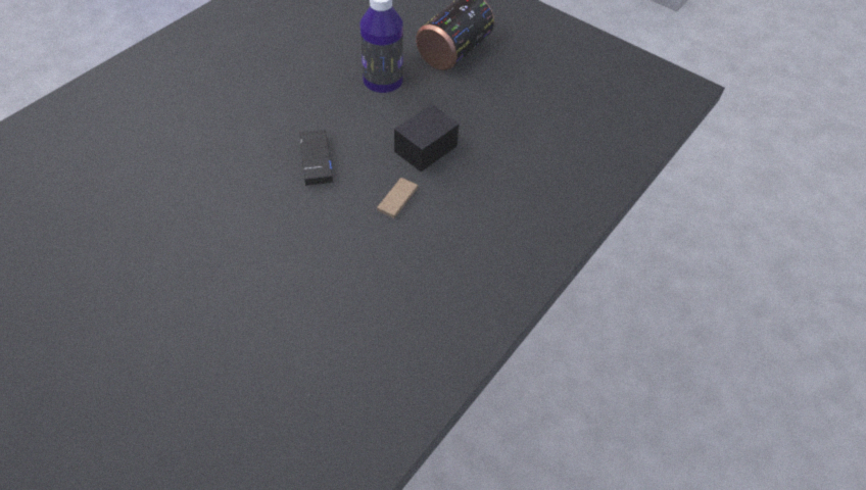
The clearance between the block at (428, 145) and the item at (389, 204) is 27 millimeters.
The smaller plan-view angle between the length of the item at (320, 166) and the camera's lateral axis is 79 deg.
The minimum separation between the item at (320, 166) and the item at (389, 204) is 75 millimeters.
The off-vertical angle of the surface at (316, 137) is 90 deg.
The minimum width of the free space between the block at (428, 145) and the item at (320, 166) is 88 millimeters.
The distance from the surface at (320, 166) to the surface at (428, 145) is 145 millimeters.
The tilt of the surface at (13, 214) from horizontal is 0 deg.
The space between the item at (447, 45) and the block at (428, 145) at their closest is 111 millimeters.
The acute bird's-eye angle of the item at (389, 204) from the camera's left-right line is 61 deg.
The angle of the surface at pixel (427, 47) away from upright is 0 deg.
